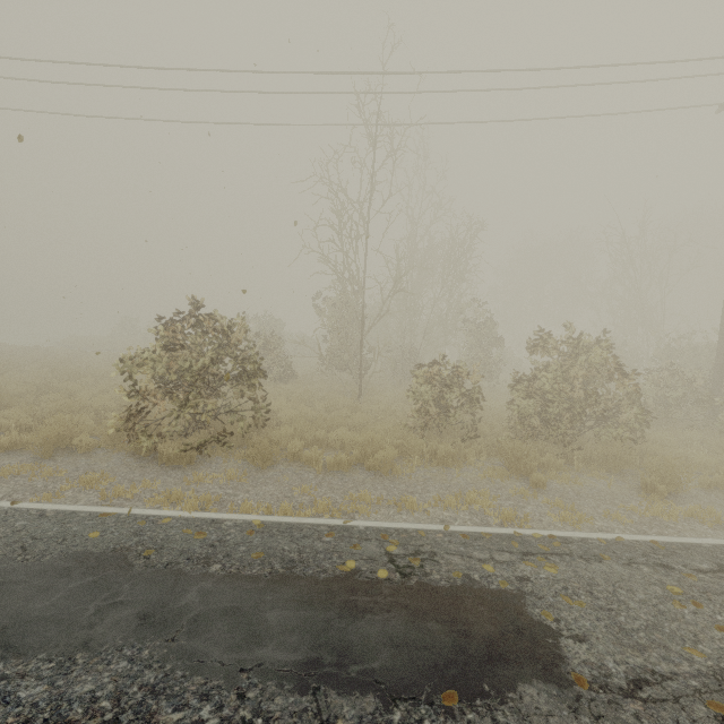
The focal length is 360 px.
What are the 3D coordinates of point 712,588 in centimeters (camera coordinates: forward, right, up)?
(417, 403, -261)

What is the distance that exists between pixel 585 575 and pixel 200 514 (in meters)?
5.07

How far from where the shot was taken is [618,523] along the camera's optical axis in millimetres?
5977

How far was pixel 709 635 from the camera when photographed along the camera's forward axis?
346 centimetres

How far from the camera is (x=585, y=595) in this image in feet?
12.9

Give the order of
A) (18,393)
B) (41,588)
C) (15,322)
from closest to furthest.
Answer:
(41,588), (18,393), (15,322)

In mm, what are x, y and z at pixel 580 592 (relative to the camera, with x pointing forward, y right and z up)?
(3973, 2402, -2526)

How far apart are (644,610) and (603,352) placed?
22.4 ft

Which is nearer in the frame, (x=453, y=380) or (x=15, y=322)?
(x=453, y=380)

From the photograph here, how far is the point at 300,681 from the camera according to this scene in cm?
275

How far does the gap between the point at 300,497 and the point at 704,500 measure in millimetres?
7848

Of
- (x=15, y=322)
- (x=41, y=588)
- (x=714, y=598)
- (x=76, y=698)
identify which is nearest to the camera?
(x=76, y=698)

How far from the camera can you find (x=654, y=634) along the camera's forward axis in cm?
343

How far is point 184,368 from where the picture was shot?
730cm

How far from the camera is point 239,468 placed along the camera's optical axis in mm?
7273

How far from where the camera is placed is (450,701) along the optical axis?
2646 millimetres

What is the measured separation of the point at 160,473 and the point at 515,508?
6.41 metres

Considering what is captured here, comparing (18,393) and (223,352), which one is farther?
(18,393)

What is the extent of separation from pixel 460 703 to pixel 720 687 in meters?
2.17

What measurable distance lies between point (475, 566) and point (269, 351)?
13035 millimetres

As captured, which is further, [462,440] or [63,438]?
[462,440]

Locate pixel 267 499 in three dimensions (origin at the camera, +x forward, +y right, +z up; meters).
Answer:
(6.09, -1.59, -2.31)

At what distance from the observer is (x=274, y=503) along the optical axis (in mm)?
5926
